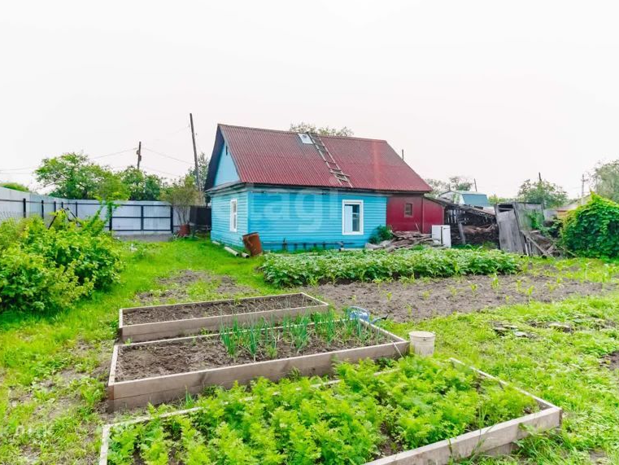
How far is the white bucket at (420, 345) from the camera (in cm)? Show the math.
Edge pixels: (408, 337), (436, 337)
True size ≈ 28.6 cm
Size in the image = 436 - 408 = 28 px
Focal length ≈ 350 px
Distance = focal length · true size / size in the image = 350 · 28.6 / 28 = 357.5 cm
